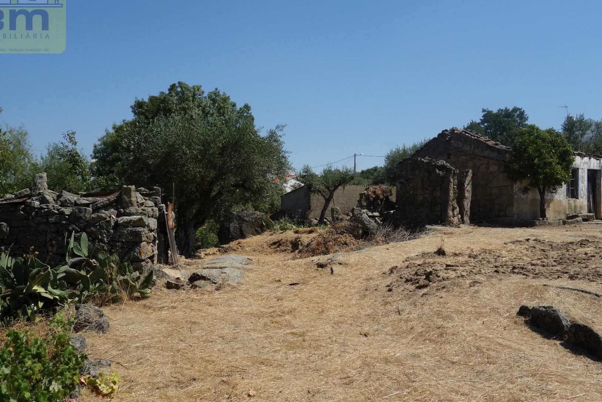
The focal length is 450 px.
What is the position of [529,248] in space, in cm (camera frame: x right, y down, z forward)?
(497, 102, 972)

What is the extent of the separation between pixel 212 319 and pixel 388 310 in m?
2.41

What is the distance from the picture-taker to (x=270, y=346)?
4.98 meters

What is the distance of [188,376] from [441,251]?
6.58 metres

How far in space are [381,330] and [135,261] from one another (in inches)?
172

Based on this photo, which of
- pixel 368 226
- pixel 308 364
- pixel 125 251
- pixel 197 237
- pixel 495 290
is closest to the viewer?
pixel 308 364

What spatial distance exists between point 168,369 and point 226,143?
11017 millimetres

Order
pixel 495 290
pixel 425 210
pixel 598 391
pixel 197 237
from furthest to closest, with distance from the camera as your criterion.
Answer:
pixel 197 237 → pixel 425 210 → pixel 495 290 → pixel 598 391

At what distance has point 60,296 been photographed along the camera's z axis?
5.97 metres

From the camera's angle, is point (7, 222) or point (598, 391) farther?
point (7, 222)

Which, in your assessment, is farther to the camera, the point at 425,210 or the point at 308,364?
the point at 425,210

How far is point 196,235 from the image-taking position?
73.6ft

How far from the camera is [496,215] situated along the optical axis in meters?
17.4

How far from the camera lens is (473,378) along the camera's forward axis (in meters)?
4.03

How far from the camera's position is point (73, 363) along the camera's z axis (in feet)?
11.4

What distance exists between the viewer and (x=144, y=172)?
15.0 meters

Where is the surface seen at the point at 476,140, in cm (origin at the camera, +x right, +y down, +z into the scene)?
(704, -240, 1797)

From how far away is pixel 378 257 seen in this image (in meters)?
9.82

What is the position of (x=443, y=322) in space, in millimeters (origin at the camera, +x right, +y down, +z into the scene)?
(1728, 1469, 5462)

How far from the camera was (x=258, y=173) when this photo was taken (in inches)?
598

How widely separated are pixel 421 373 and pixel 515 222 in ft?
47.9

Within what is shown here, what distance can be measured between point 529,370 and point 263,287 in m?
4.95

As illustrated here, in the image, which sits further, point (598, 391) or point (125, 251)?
point (125, 251)
